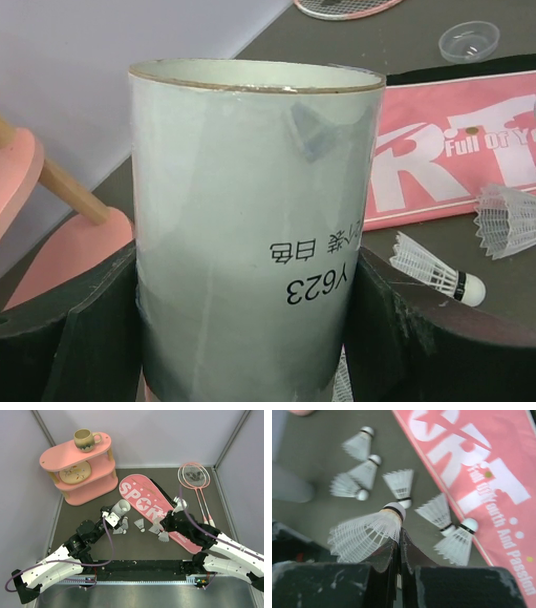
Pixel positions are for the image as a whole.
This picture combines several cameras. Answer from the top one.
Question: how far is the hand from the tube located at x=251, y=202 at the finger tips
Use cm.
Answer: ~7.1 cm.

